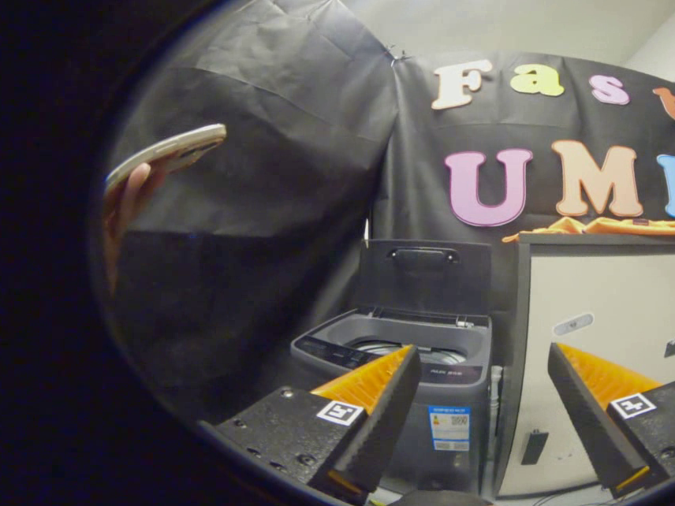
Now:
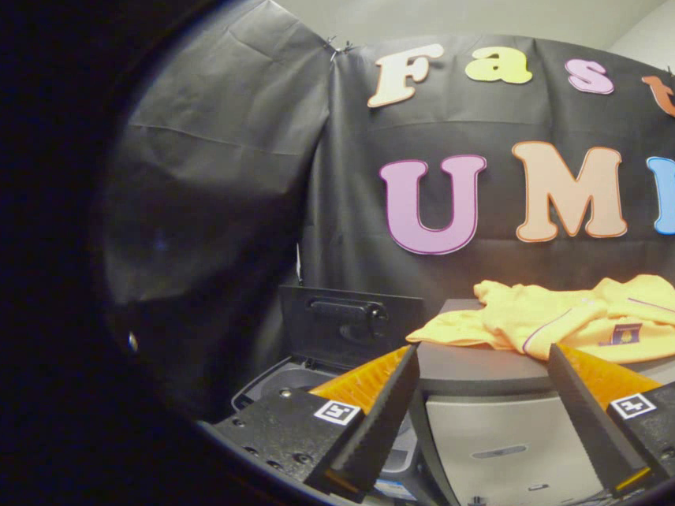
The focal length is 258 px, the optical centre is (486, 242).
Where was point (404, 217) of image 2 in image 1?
[464, 196]
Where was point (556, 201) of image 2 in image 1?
[586, 185]
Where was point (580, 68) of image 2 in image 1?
[602, 83]
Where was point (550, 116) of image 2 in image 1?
[579, 121]
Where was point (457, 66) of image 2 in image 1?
[504, 80]
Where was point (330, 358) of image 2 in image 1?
[399, 305]
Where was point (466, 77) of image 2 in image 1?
[511, 89]
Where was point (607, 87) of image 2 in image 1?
[624, 98]
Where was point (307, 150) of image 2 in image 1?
[383, 139]
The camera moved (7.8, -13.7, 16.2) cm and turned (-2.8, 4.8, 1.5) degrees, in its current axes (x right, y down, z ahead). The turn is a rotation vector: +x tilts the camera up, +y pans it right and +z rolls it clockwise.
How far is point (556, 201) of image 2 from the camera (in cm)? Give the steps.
Match in image 1: (586, 185)
Lens distortion: too large to triangulate
Estimated depth ≈ 63.8 cm
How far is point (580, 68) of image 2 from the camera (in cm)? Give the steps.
Match in image 1: (602, 83)
Lens distortion: too large to triangulate
Estimated depth ≈ 66.2 cm
